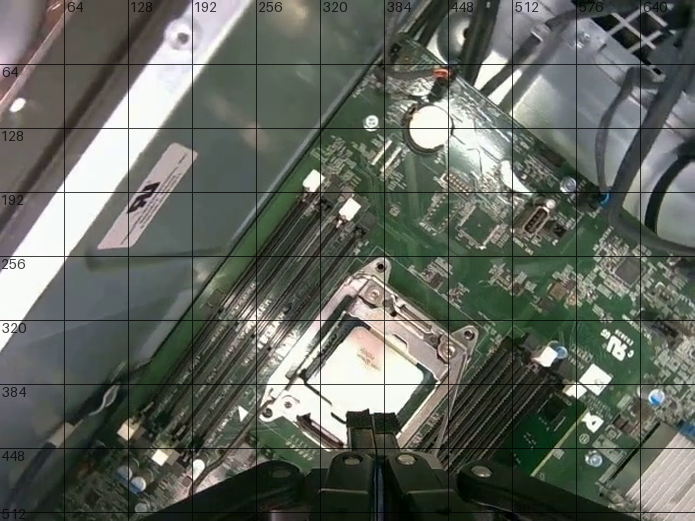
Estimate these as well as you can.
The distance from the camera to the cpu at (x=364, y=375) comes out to 21.3 centimetres.
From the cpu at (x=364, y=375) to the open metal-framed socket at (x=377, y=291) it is 4.2 centimetres.
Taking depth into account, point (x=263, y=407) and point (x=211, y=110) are 16.2 centimetres apart.
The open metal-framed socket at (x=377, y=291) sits 21.1 centimetres from the camera.
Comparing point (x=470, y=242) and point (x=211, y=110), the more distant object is point (x=470, y=242).
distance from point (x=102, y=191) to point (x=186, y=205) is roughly 6.4 centimetres
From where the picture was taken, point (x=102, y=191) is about 6.5 centimetres away.
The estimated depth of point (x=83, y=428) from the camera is 19.6 centimetres.
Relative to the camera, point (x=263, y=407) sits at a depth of 22.0 centimetres.
